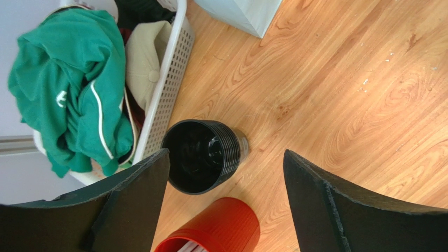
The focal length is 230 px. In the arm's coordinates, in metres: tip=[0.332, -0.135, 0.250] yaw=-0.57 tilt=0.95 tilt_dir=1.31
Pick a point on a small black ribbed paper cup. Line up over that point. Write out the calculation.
Small black ribbed paper cup: at (202, 154)
Going straight down, the gripper lands at: (284, 142)
Error right in the image ≈ -0.110 m
Error up in the image ≈ -0.019 m
Image right, in the arm's axes = (cos(yaw), sin(yaw)) = (cos(-0.57), sin(-0.57)) = (0.842, -0.540)
Image up, in the arm's axes = (-sin(yaw), cos(yaw)) = (0.540, 0.842)
Move = error right × image right + error up × image up = -0.110 × (0.842, -0.540) + (-0.019) × (0.540, 0.842) = (-0.103, 0.043) m
New position = tip + move = (0.332, -0.135) + (-0.103, 0.043) = (0.229, -0.092) m
Length of the move = √((-0.103)² + 0.043²) = 0.112 m
Lined up to begin with (within 0.02 m)? 0.112 ≥ 0.02, so no
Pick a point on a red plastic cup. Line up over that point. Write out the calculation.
Red plastic cup: at (215, 231)
Going straight down, the gripper lands at: (284, 142)
Error right in the image ≈ -0.068 m
Error up in the image ≈ -0.113 m
Image right, in the arm's axes = (cos(yaw), sin(yaw)) = (cos(-0.57), sin(-0.57)) = (0.842, -0.540)
Image up, in the arm's axes = (-sin(yaw), cos(yaw)) = (0.540, 0.842)
Move = error right × image right + error up × image up = -0.068 × (0.842, -0.540) + (-0.113) × (0.540, 0.842) = (-0.118, -0.058) m
New position = tip + move = (0.332, -0.135) + (-0.118, -0.058) = (0.214, -0.193) m
Length of the move = √((-0.118)² + (-0.058)²) = 0.131 m
Lined up to begin with (within 0.02 m)? 0.131 ≥ 0.02, so no
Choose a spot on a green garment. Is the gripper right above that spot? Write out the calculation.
Green garment: at (69, 84)
Going straight down, the gripper lands at: (284, 142)
Error right in the image ≈ -0.253 m
Error up in the image ≈ 0.076 m
Image right, in the arm's axes = (cos(yaw), sin(yaw)) = (cos(-0.57), sin(-0.57)) = (0.842, -0.540)
Image up, in the arm's axes = (-sin(yaw), cos(yaw)) = (0.540, 0.842)
Move = error right × image right + error up × image up = -0.253 × (0.842, -0.540) + 0.076 × (0.540, 0.842) = (-0.172, 0.201) m
New position = tip + move = (0.332, -0.135) + (-0.172, 0.201) = (0.160, 0.066) m
Length of the move = √((-0.172)² + 0.201²) = 0.265 m
Lined up (within 0.02 m)? 0.265 ≥ 0.02, so no
